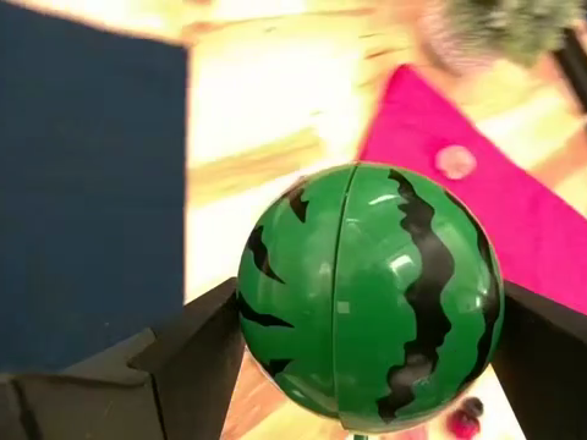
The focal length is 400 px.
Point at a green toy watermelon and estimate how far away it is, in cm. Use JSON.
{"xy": [372, 292], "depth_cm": 7.2}
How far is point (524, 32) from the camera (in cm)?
34.9
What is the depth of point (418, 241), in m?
0.075
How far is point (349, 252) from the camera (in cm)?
7.4
